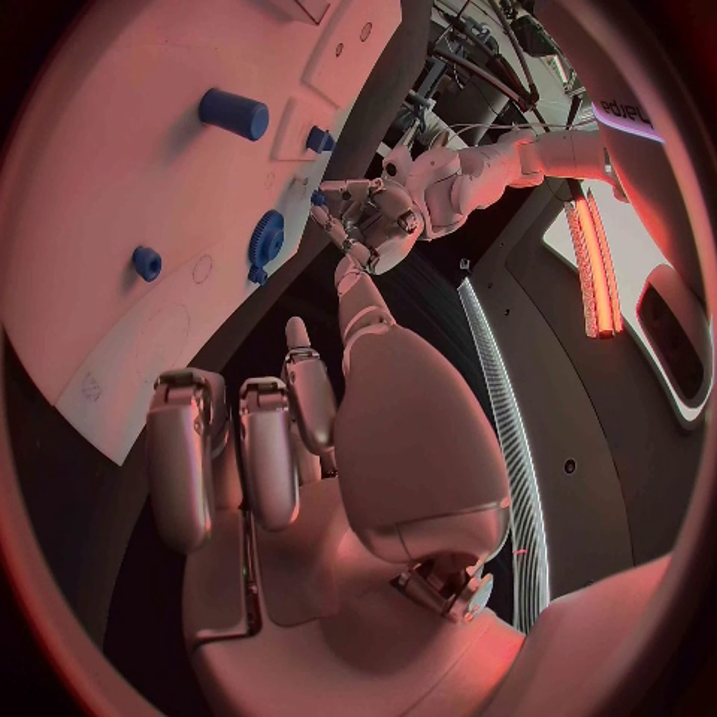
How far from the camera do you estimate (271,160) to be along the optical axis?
0.498 feet

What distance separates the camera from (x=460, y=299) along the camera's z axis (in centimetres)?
228.7

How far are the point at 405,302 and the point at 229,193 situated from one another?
132.4cm

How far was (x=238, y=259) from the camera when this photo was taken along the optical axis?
19.6cm

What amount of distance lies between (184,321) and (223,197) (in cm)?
9.8

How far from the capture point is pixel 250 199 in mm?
159

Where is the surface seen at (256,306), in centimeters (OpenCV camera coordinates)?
(-17.2, -7.2, 33.2)

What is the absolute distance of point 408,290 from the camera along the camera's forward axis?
146.8 centimetres

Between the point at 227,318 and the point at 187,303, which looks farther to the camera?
the point at 227,318

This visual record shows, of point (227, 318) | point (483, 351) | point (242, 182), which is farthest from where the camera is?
point (483, 351)

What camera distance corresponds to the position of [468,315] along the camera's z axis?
2.107 meters

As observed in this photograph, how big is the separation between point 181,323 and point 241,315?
0.463 ft

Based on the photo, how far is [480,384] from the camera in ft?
4.958

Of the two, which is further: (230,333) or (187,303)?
(230,333)

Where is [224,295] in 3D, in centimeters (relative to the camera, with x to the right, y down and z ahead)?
(-15.0, -5.9, 20.5)

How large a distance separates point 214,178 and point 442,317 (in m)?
1.775

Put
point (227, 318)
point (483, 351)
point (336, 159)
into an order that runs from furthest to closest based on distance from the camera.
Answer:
point (483, 351)
point (336, 159)
point (227, 318)

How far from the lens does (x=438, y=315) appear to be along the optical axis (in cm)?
158.7

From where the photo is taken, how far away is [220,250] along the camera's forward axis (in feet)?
0.516

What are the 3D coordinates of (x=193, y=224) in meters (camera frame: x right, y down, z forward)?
(-0.117, -0.078, 0.108)

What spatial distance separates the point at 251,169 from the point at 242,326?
220mm

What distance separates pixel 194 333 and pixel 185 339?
0.013 metres

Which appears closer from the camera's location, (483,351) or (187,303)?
(187,303)
